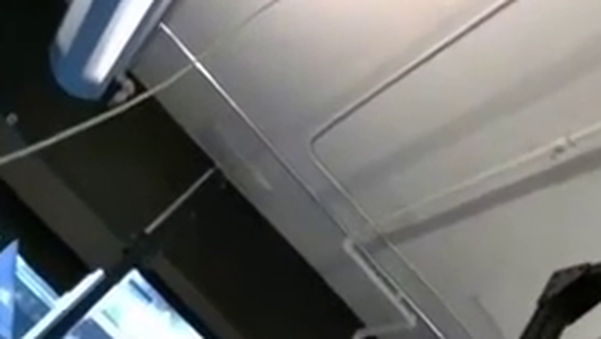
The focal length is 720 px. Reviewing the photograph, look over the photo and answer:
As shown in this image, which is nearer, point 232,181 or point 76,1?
point 76,1

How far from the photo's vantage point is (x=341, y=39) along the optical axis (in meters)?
2.80

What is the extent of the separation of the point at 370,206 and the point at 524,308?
0.81 metres

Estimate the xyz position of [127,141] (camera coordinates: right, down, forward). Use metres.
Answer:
(-0.848, -0.130, 3.598)

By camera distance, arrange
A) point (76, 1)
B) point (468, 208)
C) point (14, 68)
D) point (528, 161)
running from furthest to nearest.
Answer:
point (14, 68), point (468, 208), point (528, 161), point (76, 1)

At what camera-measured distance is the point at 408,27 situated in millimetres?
2584

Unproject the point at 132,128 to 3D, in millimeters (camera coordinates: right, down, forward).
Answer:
(-832, -196, 3629)

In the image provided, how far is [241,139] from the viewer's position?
353.9cm

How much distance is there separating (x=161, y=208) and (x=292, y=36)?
1146mm

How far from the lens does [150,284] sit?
11.427ft

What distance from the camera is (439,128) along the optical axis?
9.069 ft

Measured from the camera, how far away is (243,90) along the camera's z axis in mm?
3338

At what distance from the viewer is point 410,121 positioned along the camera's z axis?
283.0cm

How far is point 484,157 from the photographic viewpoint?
8.892 feet

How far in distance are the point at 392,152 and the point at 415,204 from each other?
0.26m

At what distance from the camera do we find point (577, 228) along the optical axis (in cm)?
262.5

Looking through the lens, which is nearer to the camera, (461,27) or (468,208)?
(461,27)

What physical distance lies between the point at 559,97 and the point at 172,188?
6.457 ft

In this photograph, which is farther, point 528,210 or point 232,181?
point 232,181

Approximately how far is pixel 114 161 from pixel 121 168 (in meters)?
0.04

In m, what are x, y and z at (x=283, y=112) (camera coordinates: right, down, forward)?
(-0.074, -0.245, 3.259)

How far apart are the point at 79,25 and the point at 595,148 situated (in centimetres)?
170.7

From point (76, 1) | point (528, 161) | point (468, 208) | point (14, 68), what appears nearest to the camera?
point (76, 1)
